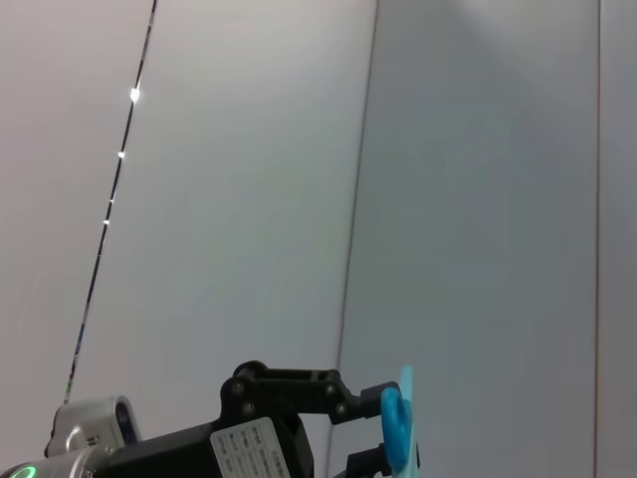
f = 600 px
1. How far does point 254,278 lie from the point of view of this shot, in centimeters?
Along the camera's viewing axis, point 254,278 is 83.1 centimeters out.
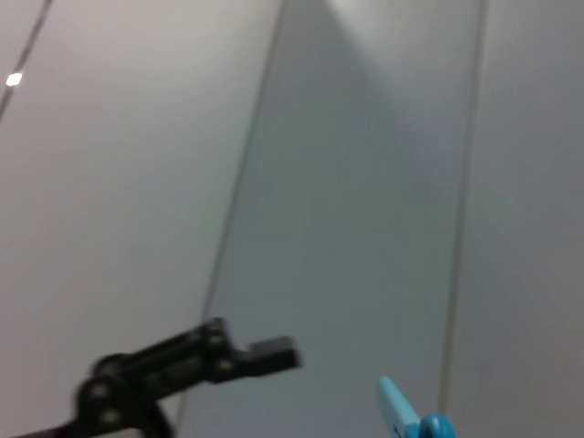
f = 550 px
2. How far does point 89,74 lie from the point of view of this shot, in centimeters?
Along the camera's viewing axis, point 89,74 is 75.0 centimeters out.
